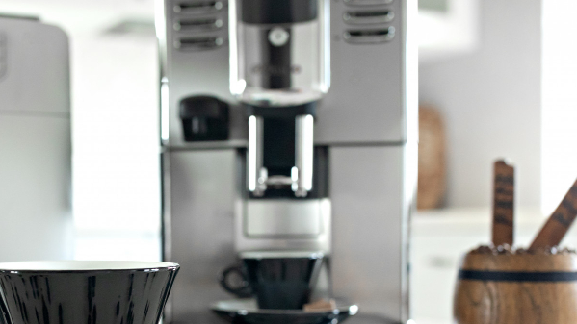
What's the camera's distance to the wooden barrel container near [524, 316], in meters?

0.828 m.

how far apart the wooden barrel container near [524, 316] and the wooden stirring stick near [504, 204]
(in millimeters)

85 mm.

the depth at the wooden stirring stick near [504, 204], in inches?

34.3 in.

